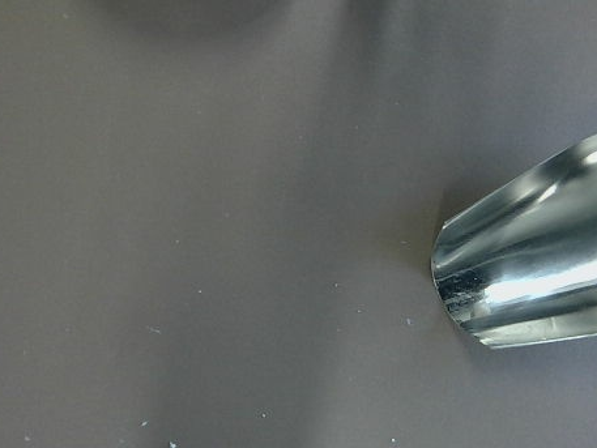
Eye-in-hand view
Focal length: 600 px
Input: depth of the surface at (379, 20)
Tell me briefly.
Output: Maybe 33.9 cm.
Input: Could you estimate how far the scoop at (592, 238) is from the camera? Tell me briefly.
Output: Looks like 29.4 cm.
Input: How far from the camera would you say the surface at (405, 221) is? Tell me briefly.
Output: Estimated at 32.8 cm.
